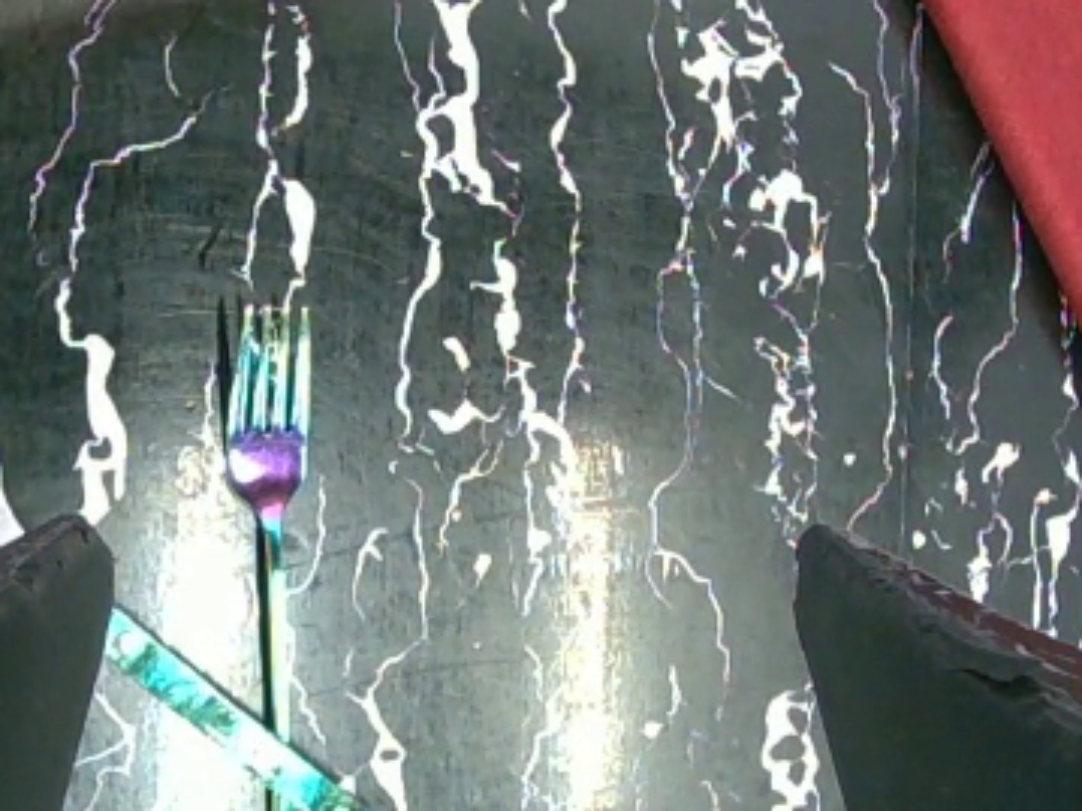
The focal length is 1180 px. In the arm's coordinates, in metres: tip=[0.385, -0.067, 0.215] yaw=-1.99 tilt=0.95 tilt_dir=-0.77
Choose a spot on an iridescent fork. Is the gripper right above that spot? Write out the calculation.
Iridescent fork: at (272, 354)
Spot straight below the gripper: (153, 463)
Offset right in the image ≈ 0.034 m
Offset up in the image ≈ 0.032 m
Image right, in the arm's axes = (cos(yaw), sin(yaw)) = (cos(-1.99), sin(-1.99)) = (-0.407, -0.913)
Image up, in the arm's axes = (-sin(yaw), cos(yaw)) = (0.913, -0.407)
Move = offset right × image right + offset up × image up = 0.034 × (-0.407, -0.913) + 0.032 × (0.913, -0.407) = (0.015, -0.044) m
Target = tip + move = (0.385, -0.067) + (0.015, -0.044) = (0.400, -0.111) m
Distance to move = √(0.015² + (-0.044)²) = 0.046 m
Lined up (within 0.02 m)? 0.046 ≥ 0.02, so no
